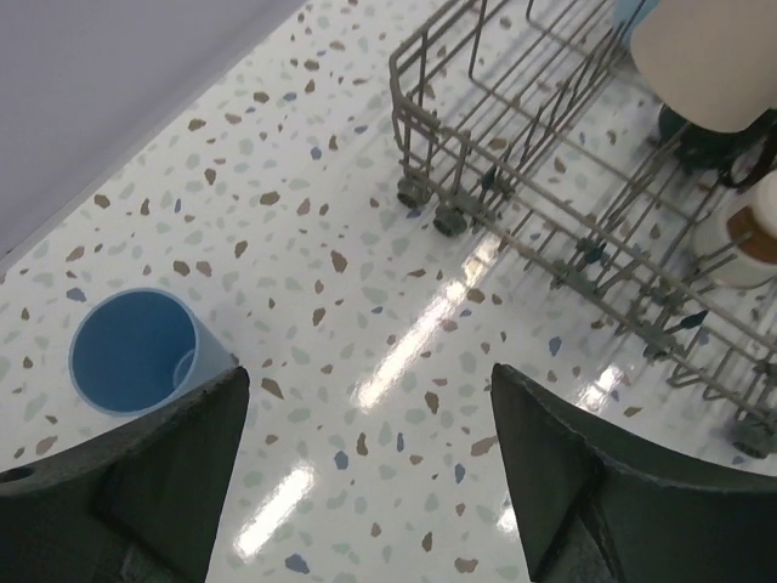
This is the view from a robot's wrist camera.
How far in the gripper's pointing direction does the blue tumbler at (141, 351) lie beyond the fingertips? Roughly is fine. 0.14 meters
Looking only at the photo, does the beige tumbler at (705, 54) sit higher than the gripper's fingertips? yes
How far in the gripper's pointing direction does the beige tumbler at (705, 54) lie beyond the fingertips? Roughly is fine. 0.16 meters
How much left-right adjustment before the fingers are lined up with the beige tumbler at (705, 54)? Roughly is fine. right by 0.16 meters
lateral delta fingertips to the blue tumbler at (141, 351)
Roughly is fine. left by 0.20 meters
